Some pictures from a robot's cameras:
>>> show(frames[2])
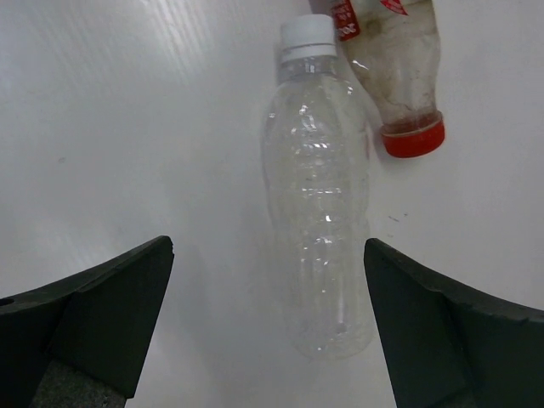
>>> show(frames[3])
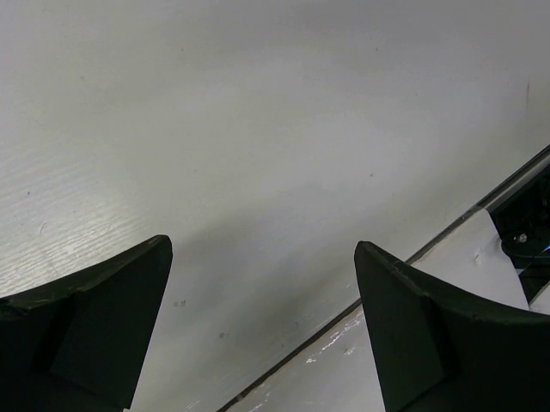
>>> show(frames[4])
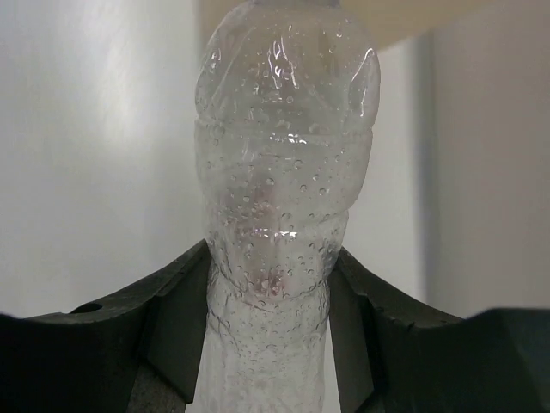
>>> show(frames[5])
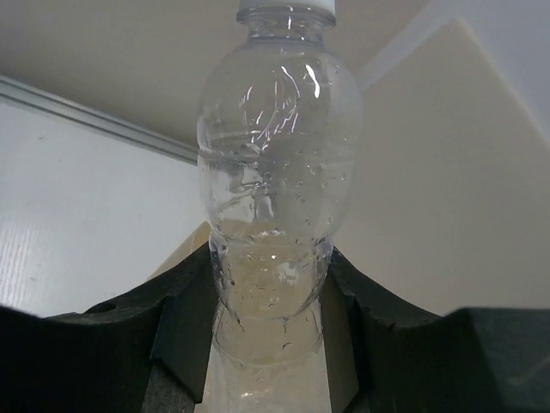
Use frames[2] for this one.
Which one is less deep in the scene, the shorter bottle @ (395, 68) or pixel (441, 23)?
The shorter bottle @ (395, 68)
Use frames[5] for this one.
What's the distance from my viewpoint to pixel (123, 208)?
Roughly 60.0 cm
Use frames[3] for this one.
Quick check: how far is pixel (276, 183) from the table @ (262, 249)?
Roughly 5.7 cm
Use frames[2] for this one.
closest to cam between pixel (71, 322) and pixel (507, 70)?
Pixel (71, 322)
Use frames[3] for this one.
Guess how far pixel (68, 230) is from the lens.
Roughly 22.7 cm
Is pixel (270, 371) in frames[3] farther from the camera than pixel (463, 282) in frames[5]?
No
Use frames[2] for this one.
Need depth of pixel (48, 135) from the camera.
Roughly 19.9 cm
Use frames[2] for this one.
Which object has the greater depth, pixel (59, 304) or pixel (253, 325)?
Pixel (253, 325)
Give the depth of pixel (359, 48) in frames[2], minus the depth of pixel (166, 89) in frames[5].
-47.2 cm
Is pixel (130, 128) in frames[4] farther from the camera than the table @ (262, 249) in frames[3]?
Yes
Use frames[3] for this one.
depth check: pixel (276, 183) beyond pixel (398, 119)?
No
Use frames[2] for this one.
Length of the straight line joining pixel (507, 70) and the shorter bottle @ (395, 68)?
Roughly 12.7 cm
